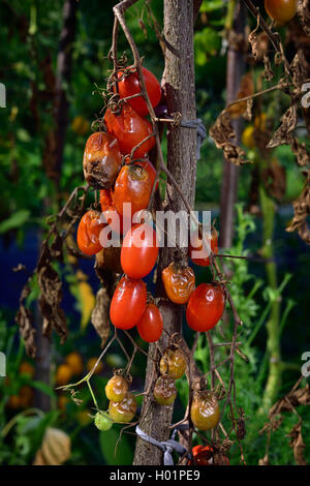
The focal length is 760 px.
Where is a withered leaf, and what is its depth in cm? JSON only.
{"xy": [101, 315], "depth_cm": 87.0}
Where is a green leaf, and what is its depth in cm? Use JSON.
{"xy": [121, 448], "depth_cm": 94.7}
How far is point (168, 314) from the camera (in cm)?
77.7
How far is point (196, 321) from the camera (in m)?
0.73
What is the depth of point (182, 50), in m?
0.74
